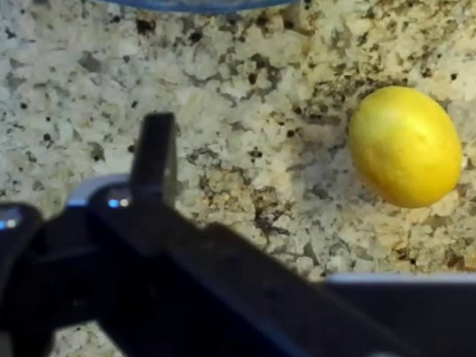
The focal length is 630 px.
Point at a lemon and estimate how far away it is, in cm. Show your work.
Pixel: (403, 137)
Edges: (372, 93), (437, 200)
Size in pixels = √((437 − 372)² + (200 − 93)²) = 125 px
Actual size ≈ 6.3 cm
Distance from the camera = focal length × actual size / size in pixels = 630 × 6.3 / 125 = 31.8 cm
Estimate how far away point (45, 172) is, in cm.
36.7
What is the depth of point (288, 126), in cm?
36.9
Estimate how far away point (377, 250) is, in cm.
39.8
